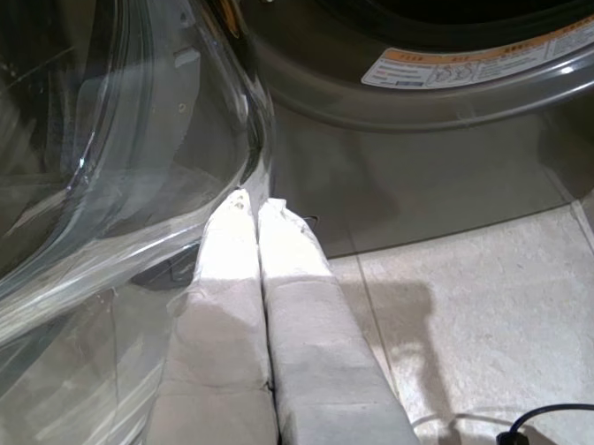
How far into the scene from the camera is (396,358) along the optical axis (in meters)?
0.788

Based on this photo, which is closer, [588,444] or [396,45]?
[396,45]

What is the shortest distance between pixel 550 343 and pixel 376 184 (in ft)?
1.195

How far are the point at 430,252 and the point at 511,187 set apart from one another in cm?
14.5

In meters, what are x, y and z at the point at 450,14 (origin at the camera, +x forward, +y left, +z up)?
(0.540, -0.130, 0.182)

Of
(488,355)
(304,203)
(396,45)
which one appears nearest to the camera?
(396,45)

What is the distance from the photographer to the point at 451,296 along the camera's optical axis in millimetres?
842

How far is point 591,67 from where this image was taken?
0.614 m

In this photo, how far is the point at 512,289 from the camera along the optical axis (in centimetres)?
86.0

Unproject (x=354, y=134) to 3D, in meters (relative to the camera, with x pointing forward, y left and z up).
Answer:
(0.567, -0.051, 0.083)

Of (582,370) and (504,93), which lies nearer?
(504,93)

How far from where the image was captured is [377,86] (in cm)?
56.3

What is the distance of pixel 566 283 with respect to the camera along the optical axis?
2.876 feet

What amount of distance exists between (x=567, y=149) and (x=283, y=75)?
1.342ft

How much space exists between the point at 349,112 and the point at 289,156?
7.0 cm

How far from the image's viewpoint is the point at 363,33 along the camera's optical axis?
498mm

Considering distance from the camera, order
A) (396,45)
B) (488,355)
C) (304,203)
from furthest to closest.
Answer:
(488,355) → (304,203) → (396,45)

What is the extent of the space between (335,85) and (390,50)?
0.054 m

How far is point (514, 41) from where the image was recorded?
0.569 metres

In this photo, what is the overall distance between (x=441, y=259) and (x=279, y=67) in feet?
1.546

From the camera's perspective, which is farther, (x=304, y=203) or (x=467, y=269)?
(x=467, y=269)

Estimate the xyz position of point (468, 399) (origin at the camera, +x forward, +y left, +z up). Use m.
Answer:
(0.777, -0.220, -0.232)

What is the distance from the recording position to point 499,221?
0.885 m
